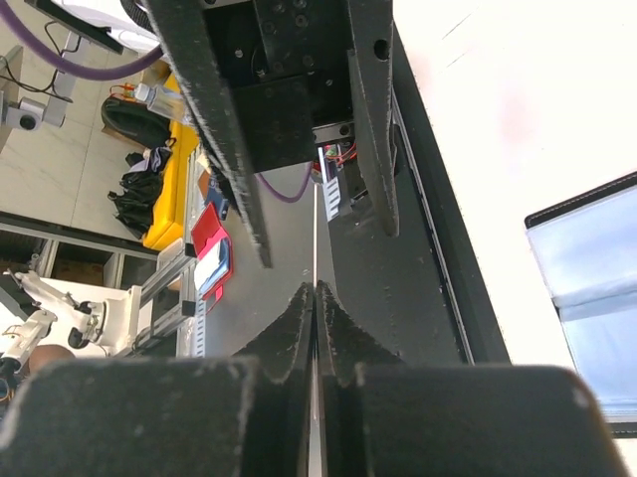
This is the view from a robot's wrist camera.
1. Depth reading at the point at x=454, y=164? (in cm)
37.4 cm
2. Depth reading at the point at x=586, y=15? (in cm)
31.0 cm
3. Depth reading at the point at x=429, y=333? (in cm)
34.8 cm
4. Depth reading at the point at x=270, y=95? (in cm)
18.9 cm
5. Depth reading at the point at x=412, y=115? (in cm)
43.1 cm
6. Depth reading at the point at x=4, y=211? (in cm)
212.8 cm
